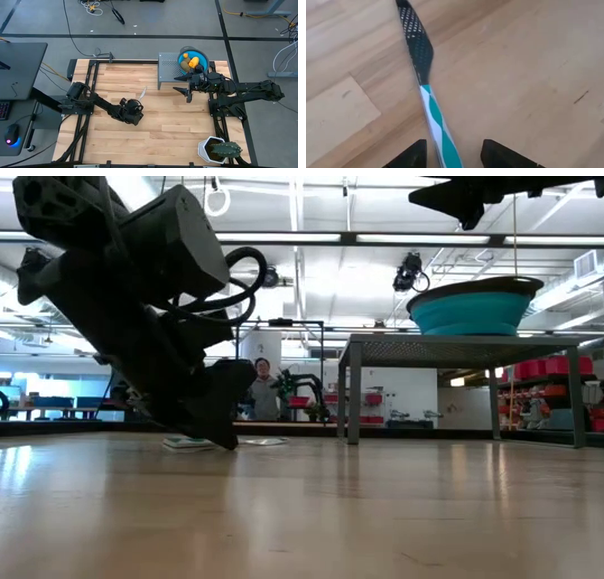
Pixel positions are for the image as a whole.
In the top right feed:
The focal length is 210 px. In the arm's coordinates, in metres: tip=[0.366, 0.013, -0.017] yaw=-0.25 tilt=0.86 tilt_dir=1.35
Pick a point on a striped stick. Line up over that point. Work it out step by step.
Striped stick: pixel (439, 122)
Spot straight below the gripper: (457, 150)
Error right in the picture ~ -0.008 m
Error up in the picture ~ 0.008 m
Picture right, in the arm's axes = (cos(yaw), sin(yaw)) = (cos(-0.25), sin(-0.25)) = (0.969, -0.247)
Picture up, in the arm's axes = (-sin(yaw), cos(yaw)) = (0.247, 0.969)
Move = error right * picture right + error up * picture up = -0.008 * (0.969, -0.247) + 0.008 * (0.247, 0.969) = (-0.006, 0.010) m
New position = tip + move = (0.366, 0.013) + (-0.006, 0.010) = (0.360, 0.023) m
Distance to move = sqrt((-0.006)**2 + 0.010**2) = 0.012 m
Lined up to begin with (within 0.02 m)? 0.012 < 0.02, so yes
